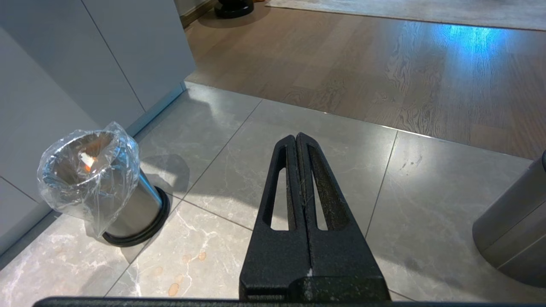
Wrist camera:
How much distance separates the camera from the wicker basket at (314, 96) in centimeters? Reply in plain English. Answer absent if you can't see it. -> absent
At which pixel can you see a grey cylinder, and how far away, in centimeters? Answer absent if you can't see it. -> (512, 230), 62.9 cm
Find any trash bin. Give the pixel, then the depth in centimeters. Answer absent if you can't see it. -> (96, 183), 65.1 cm
